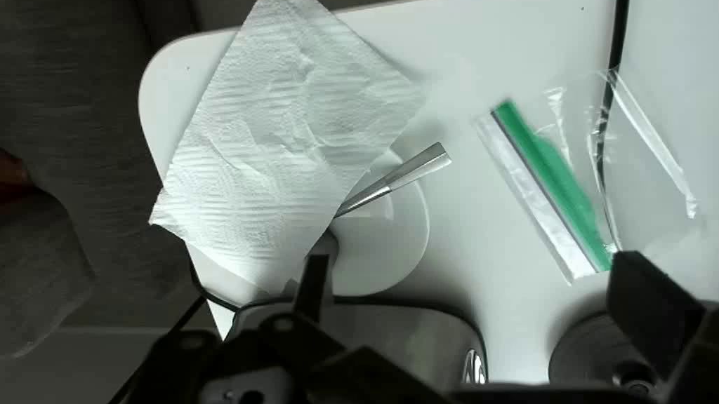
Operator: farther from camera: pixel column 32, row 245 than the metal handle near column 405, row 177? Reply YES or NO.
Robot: YES
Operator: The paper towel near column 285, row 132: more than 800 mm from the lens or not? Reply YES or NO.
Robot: NO
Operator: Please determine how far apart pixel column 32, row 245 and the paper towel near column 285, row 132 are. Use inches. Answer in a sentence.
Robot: The distance of pixel column 32, row 245 from the paper towel near column 285, row 132 is about 32 in.
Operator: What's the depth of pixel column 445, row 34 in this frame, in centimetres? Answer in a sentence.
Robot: From the lens, pixel column 445, row 34 is about 39 cm away.
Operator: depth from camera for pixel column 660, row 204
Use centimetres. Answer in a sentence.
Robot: The camera sees pixel column 660, row 204 at a depth of 40 cm.
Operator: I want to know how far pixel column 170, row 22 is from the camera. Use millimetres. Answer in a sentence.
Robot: Pixel column 170, row 22 sits 1158 mm from the camera.
